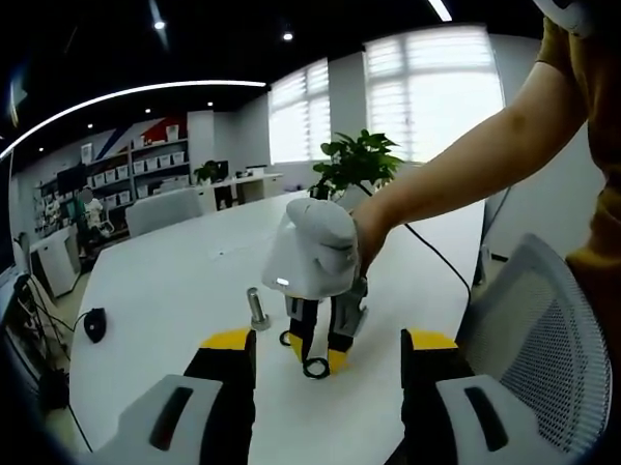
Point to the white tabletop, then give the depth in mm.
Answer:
(167,283), 449 mm

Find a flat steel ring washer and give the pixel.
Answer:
(316, 369)

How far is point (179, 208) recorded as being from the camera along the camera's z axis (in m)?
1.124

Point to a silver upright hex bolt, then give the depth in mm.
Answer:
(257,309), 303 mm

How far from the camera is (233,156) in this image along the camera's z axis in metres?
5.202

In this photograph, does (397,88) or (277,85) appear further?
(277,85)

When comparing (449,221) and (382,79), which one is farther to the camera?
(382,79)

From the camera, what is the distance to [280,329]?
1.018ft

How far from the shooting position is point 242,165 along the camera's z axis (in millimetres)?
5138

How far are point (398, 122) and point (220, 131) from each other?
429.7cm

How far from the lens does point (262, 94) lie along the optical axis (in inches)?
158.46

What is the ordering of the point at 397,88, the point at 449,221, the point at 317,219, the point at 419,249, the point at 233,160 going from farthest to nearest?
the point at 233,160, the point at 397,88, the point at 449,221, the point at 419,249, the point at 317,219

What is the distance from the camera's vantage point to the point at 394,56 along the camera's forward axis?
1968 millimetres

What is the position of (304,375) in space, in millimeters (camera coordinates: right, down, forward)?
(-10, 176, 229)

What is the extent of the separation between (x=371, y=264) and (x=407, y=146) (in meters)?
2.372

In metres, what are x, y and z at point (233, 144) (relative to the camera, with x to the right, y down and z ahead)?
(-1.992, -2.271, 5.108)

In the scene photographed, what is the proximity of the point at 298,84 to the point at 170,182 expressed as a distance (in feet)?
10.338

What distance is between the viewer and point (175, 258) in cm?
59.1

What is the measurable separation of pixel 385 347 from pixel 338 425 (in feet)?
0.426

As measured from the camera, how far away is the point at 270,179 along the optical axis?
3.246 m
